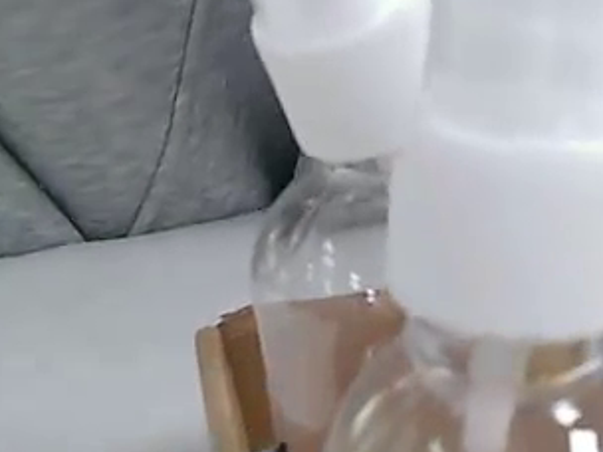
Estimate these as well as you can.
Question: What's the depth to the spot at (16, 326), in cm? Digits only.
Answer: 34.0

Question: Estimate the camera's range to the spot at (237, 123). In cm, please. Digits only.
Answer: 37.8

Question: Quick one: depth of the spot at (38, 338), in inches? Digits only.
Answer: 13.0

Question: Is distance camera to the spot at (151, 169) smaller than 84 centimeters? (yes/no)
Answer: Yes.

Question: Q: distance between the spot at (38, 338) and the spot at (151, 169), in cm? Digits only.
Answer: 9.1

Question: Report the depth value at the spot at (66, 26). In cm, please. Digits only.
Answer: 34.4

